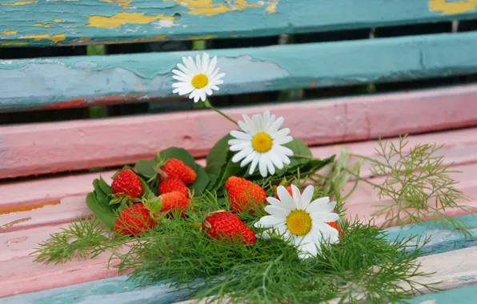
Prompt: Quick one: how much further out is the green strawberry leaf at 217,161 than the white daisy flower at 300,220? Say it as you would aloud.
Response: ninety-four millimetres

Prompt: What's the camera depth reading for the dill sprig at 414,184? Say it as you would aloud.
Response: five hundred seventeen millimetres

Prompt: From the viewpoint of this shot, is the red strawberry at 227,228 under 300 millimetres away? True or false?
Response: false

